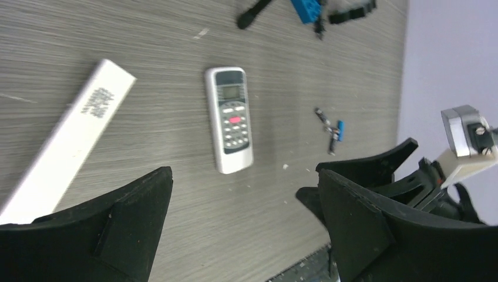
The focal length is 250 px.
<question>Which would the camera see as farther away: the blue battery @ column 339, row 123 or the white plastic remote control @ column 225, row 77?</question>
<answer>blue battery</answer>
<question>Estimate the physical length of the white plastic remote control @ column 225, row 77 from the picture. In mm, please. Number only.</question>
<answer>133</answer>
